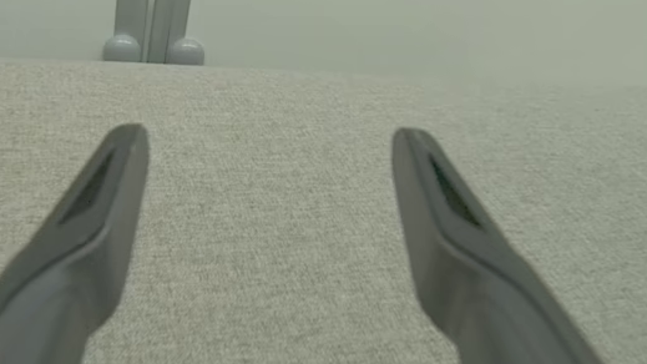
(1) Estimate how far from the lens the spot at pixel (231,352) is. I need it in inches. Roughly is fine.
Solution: 7
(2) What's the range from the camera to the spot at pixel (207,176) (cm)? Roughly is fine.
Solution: 25
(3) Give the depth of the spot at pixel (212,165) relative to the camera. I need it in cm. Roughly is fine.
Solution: 26
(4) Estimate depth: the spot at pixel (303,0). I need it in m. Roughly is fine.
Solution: 0.67
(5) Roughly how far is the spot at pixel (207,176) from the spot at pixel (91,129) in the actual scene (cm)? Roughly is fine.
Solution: 6
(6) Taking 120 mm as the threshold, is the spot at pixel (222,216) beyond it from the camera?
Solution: Yes.
